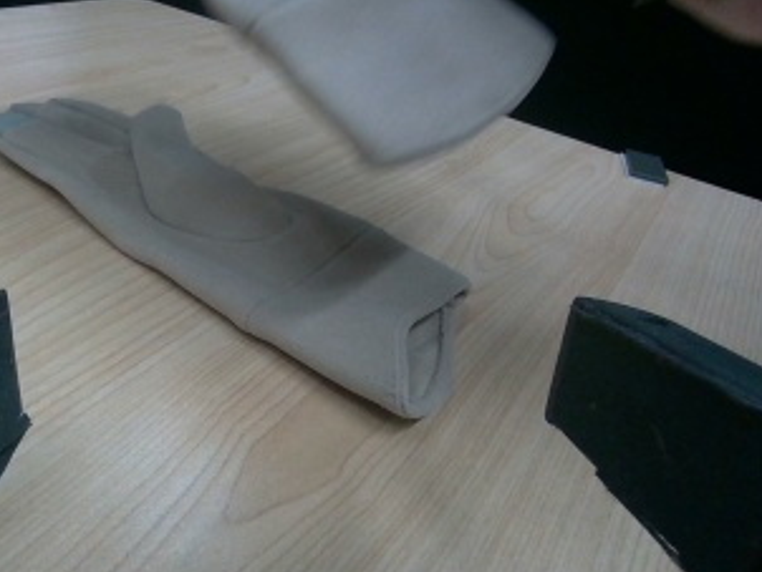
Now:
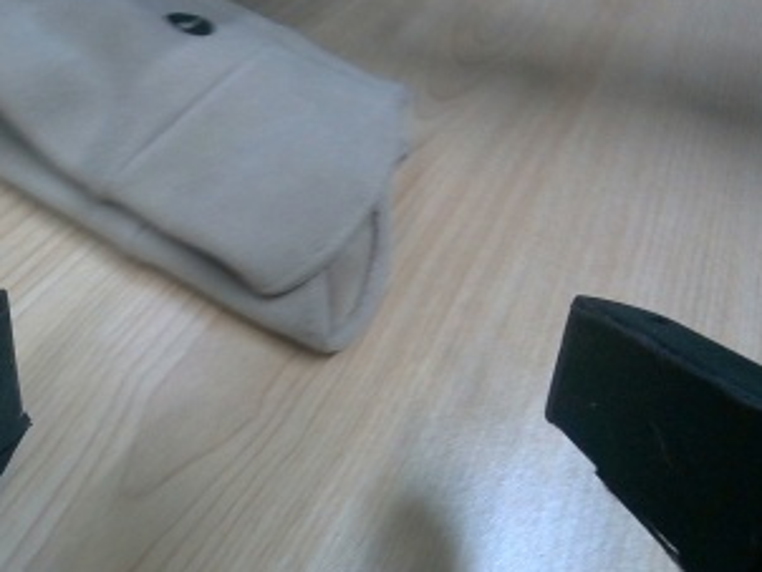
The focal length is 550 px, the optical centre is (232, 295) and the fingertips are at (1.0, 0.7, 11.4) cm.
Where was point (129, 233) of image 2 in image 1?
[248, 307]
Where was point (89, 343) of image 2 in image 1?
[204, 398]
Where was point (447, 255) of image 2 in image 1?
[502, 377]
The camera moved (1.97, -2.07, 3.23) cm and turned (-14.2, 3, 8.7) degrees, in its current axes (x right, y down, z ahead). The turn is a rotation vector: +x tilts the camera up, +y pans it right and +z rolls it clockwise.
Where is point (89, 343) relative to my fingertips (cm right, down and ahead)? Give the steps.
In image 1: (204, 398)
Lens distortion: small
With the camera's turn undone = (204, 398) rotated by (14.2, -3, -8.7) degrees = (181, 266)
Parallax in x = 181 - 89 = 92 px
Pixels from centre = 181 - 232 = -51 px
Depth = (focal length * move right - pixels from centre * move ahead) / parallax = (550 * 1.97 - (-51) * 3.23) / 92 = (1083.5 - (-164.73)) / 92 = 1248.23 / 92 = 13.6 cm
Right of the camera = (x - centre x) * depth / focal length = (89 - 232) * 13.6 / 550 = -3.5 cm
Down from the camera = (y - centre y) * depth / focal length = (343 - 295) * 13.6 / 550 = 1.2 cm
Offset = (right, down, depth) - fingertips = (-3.5, 1.2, 13.6) - (1.0, 0.7, 11.4) = (-4.5, 0.5, 2.2) cm
Between the fingers? no
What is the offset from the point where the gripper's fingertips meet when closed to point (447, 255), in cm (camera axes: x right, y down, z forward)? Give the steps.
In image 1: (502, 377)
Lens distortion: small
With the camera's turn undone = (502, 377) rotated by (14.2, -3, -8.7) degrees = (467, 201)
Parallax in y = 201 - 255 = -54 px
Pixels from centre = 201 - 295 = -94 px
Depth = (focal length * move down - pixels from centre * move ahead) / parallax = (550 * (-2.07) - (-94) * 3.23) / (-54) = (-1138.5 - (-303.62)) / (-54) = -834.88 / (-54) = 15.5 cm
Right of the camera = (x - centre x) * depth / focal length = (447 - 232) * 15.5 / 550 = 6.1 cm
Down from the camera = (y - centre y) * depth / focal length = (255 - 295) * 15.5 / 550 = -1.1 cm
Offset = (right, down, depth) - fingertips = (6.1, -1.1, 15.5) - (1.0, 0.7, 11.4) = (5.1, -1.8, 4.1) cm
Between the fingers? no
